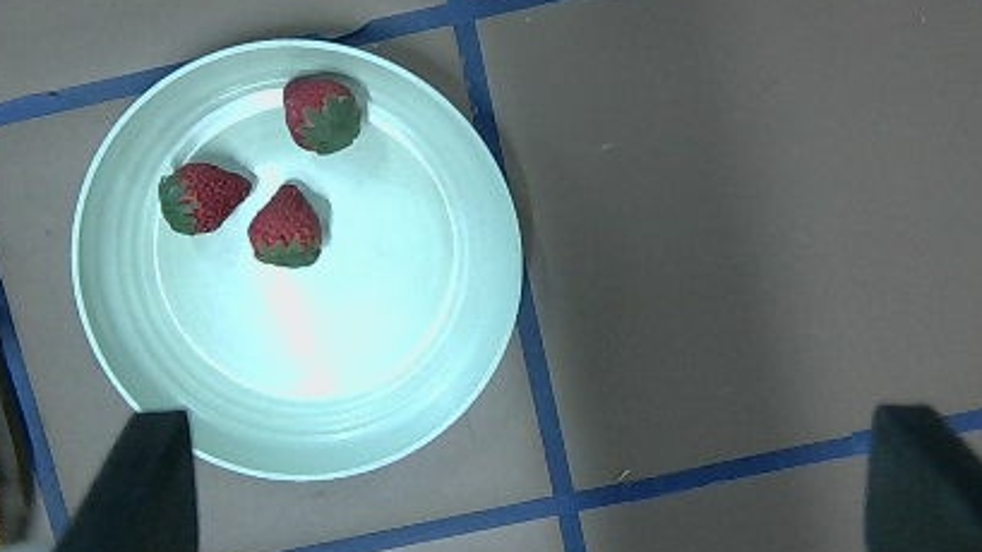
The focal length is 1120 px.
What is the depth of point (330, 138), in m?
0.47
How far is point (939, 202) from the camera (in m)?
0.51
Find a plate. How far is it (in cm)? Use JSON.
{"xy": [361, 354], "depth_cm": 51.4}
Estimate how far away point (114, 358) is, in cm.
49.9
